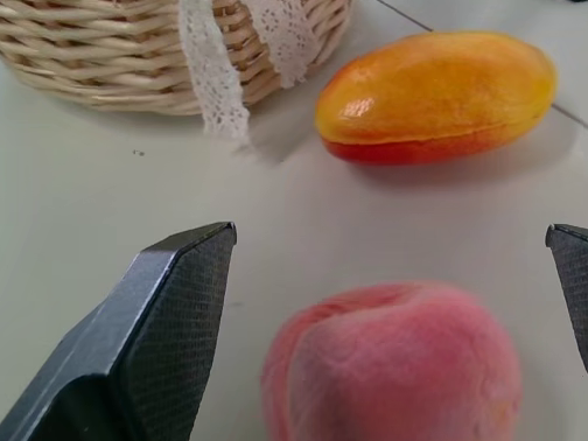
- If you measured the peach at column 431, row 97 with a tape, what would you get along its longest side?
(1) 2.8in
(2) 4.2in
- 2
